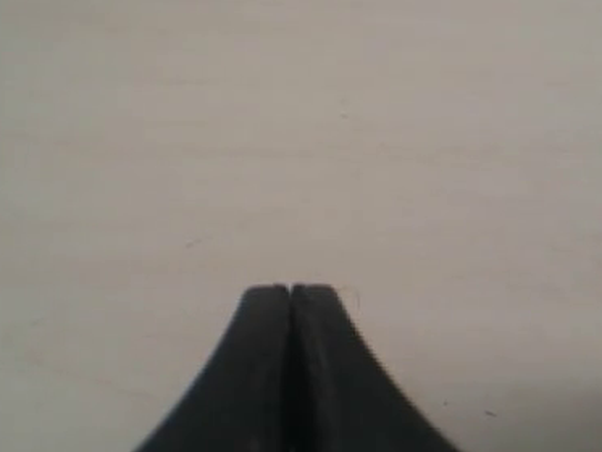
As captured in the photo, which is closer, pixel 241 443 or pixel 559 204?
pixel 241 443

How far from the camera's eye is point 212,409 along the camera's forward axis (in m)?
0.084

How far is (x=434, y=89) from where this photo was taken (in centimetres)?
49.5

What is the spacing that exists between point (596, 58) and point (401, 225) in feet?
0.766

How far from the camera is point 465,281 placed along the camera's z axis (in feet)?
1.223

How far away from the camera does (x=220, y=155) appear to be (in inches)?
16.88

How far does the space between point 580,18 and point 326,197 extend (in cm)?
29.3

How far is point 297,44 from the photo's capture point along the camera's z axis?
1.722ft

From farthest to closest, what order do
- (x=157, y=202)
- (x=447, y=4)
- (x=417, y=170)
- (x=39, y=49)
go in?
(x=447, y=4)
(x=39, y=49)
(x=417, y=170)
(x=157, y=202)

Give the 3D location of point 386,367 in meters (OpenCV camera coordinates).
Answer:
(0.035, 0.057, 0.333)

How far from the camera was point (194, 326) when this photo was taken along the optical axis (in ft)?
1.120

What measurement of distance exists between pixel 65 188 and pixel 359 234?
150 mm

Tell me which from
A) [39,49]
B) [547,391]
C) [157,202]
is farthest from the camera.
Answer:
[39,49]

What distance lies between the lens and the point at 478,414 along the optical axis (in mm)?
321

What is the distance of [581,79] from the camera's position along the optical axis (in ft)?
1.690

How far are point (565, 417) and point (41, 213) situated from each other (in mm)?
249

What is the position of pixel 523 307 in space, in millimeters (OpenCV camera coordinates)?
(99, 35, 364)

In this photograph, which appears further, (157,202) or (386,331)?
(157,202)

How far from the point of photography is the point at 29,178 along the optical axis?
15.91 inches

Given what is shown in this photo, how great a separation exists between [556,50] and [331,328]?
19.34 inches

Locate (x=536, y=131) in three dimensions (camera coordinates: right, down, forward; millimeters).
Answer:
(138, -56, 468)

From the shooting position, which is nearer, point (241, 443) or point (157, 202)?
point (241, 443)

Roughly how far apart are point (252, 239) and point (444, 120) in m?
0.155
